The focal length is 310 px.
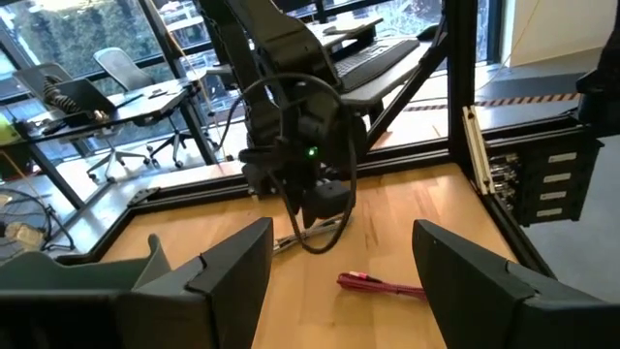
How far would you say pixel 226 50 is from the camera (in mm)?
523

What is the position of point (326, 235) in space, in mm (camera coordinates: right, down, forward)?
(24, 97, 531)

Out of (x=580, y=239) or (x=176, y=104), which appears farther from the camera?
(x=176, y=104)

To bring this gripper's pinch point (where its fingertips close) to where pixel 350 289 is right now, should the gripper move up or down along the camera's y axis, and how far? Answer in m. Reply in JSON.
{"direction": "down", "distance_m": 0.134}

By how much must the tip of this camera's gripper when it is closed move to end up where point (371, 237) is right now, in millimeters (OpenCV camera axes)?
(84, 76, 394)

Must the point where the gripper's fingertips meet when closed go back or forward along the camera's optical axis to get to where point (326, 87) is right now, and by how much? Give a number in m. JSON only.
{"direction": "forward", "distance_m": 0.241}

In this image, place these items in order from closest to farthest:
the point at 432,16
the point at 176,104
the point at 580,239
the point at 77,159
the point at 580,239 < the point at 176,104 < the point at 432,16 < the point at 77,159

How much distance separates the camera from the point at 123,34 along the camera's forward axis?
126.71 inches

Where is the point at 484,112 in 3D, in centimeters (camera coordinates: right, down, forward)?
(132.3, -49.8, 239.7)

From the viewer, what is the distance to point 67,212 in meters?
2.682

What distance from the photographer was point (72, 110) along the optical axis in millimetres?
2221

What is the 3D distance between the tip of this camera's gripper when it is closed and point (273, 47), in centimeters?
30.8

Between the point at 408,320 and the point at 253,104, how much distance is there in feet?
1.380

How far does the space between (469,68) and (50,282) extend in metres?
0.754

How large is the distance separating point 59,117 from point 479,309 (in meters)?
2.807

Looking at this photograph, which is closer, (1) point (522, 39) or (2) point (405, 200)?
(2) point (405, 200)

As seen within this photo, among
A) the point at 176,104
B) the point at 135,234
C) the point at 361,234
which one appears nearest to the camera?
the point at 361,234

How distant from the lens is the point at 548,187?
612 millimetres

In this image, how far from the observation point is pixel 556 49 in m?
2.829

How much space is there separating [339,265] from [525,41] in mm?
3312

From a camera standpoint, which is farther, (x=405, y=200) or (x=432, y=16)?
(x=432, y=16)

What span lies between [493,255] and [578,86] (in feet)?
2.185

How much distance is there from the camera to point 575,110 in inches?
24.19

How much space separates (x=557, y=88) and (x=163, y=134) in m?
3.740

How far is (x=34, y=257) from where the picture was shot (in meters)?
0.478

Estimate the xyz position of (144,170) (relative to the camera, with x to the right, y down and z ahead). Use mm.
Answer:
(-1684, -76, 3126)

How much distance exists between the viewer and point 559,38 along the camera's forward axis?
2.767 m
